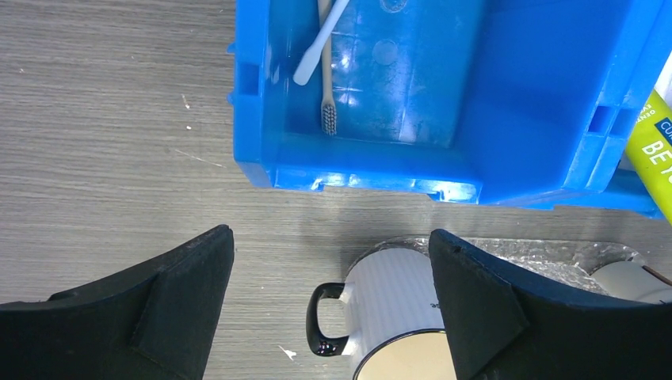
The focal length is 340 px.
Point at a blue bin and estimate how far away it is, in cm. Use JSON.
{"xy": [493, 90], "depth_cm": 20.6}
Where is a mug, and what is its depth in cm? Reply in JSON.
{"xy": [395, 343], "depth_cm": 19.7}
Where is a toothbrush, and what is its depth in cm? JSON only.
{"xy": [311, 57], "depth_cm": 20.7}
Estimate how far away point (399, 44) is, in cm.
22.4
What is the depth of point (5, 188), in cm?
24.7
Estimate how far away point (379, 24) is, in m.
0.218
